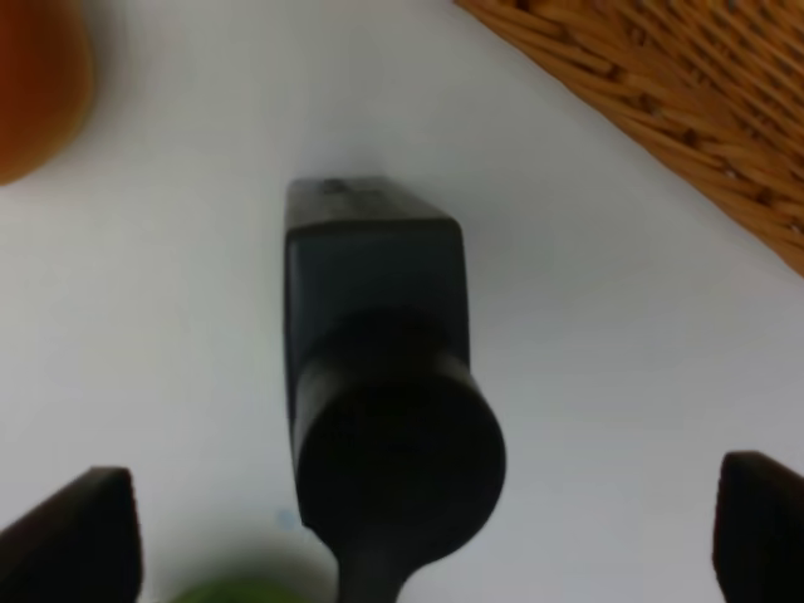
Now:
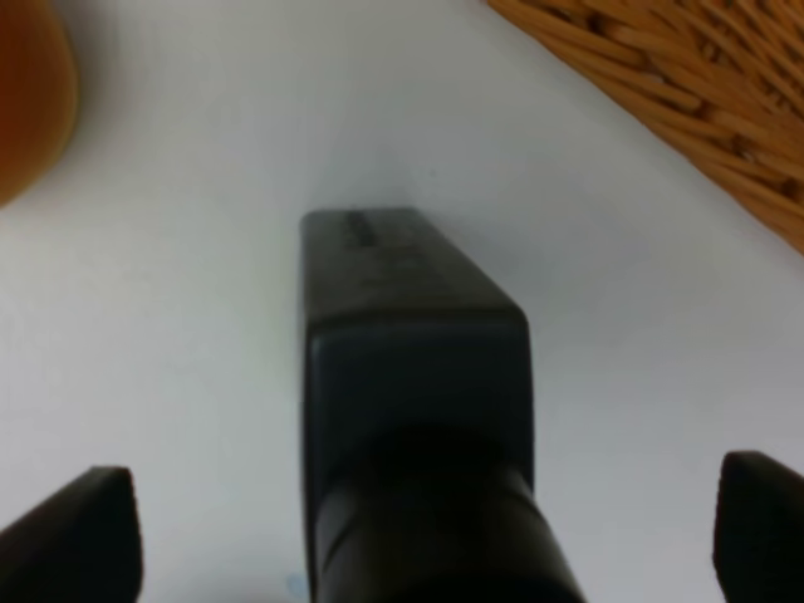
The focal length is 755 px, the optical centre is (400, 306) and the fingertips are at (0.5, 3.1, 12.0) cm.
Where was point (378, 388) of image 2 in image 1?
[343, 282]
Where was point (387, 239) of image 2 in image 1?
[358, 191]
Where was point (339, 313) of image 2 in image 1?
[311, 224]
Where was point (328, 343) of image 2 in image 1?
[303, 246]
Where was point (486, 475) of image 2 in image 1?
[429, 350]
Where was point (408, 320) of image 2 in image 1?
[366, 229]
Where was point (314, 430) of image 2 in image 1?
[292, 315]
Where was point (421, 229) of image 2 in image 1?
[390, 188]
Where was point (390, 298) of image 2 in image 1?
[352, 215]
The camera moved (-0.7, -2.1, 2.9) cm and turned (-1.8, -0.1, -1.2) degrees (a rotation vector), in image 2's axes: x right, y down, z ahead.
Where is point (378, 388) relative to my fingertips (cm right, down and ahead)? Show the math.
Same point in image 1: (343, 282)
Lens distortion: small
Without the rotation = (343, 282) rotated by (1.8, 0.1, 1.2) degrees = (345, 257)
Shift in y = 257 − 388 = -131 px
Pixels from centre = 257 − 306 = -49 px
Depth = (focal length × move down − pixels from centre × move ahead) / shift = (755 × (-2.1) − (-49) × 2.9) / (-131) = (-1585.5 − (-142.1)) / (-131) = -1443.4 / (-131) = 11.0 cm
Right of the camera = (x − centre x) × depth / focal length = (378 − 400) × 11.0 / 755 = -0.3 cm
Down from the camera = (y − centre y) × depth / focal length = (388 − 306) × 11.0 / 755 = 1.2 cm
From the fingertips = (right, down, depth) − fingertips = (-0.3, 1.2, 11.0) − (0.5, 3.1, 12.0) = (-0.8, -1.9, -1.0) cm
If I closed now, would that point be between the fingertips? no
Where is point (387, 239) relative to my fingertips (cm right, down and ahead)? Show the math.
Same point in image 1: (358, 191)
Lens distortion: small
Without the rotation = (358, 191) rotated by (1.8, 0.1, 1.2) degrees = (362, 166)
Shift in y = 166 − 239 = -73 px
Pixels from centre = 166 − 306 = -140 px
Depth = (focal length × move down − pixels from centre × move ahead) / shift = (755 × (-2.1) − (-140) × 2.9) / (-73) = (-1585.5 − (-406)) / (-73) = -1179.5 / (-73) = 16.2 cm
Right of the camera = (x − centre x) × depth / focal length = (387 − 400) × 16.2 / 755 = -0.3 cm
Down from the camera = (y − centre y) × depth / focal length = (239 − 306) × 16.2 / 755 = -1.4 cm
From the fingertips = (right, down, depth) − fingertips = (-0.3, -1.4, 16.2) − (0.5, 3.1, 12.0) = (-0.8, -4.5, 4.2) cm
If I closed now, would that point be between the fingertips? no
